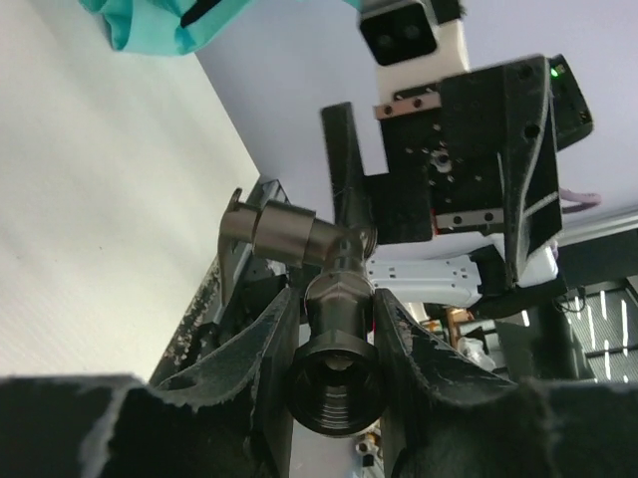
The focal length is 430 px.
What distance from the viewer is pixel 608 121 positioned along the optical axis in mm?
697

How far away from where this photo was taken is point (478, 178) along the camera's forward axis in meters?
0.27

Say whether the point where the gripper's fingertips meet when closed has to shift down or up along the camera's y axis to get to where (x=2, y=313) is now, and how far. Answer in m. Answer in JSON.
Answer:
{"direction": "down", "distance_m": 0.034}

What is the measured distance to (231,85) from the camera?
2.397 feet

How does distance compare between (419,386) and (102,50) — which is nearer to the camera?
(419,386)

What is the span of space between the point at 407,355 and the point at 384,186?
0.684 ft

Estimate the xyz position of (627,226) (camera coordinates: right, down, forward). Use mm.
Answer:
(596, -24, 794)

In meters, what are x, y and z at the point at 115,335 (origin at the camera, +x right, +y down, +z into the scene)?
(-0.184, 0.087, 0.399)

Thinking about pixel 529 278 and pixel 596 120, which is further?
pixel 596 120

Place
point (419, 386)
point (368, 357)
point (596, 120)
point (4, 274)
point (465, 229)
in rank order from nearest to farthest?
point (419, 386) → point (368, 357) → point (465, 229) → point (4, 274) → point (596, 120)

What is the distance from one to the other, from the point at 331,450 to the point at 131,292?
48.7 centimetres

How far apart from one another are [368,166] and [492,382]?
744mm

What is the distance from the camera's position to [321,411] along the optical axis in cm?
11.2

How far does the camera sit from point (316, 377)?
117mm

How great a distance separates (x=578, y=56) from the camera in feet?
2.11

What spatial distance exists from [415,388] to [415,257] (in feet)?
2.73

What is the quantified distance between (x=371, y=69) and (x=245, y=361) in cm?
68.9

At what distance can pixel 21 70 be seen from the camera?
0.38m

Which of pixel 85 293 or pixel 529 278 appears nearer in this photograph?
pixel 85 293

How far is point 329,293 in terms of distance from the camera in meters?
0.14

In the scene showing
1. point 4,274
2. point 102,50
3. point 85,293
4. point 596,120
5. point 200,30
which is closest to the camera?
point 4,274

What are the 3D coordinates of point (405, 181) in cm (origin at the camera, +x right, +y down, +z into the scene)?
(5.7, -3.8, 28.0)

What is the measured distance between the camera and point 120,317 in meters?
0.41

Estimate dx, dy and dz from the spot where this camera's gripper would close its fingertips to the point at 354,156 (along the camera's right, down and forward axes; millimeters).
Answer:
(16, -72, 127)

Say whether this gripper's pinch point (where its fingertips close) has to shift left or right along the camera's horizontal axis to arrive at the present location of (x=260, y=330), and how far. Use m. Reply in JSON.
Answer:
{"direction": "left", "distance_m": 0.020}

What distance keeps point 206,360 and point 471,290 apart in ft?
1.72

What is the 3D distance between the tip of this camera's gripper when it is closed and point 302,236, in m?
0.06
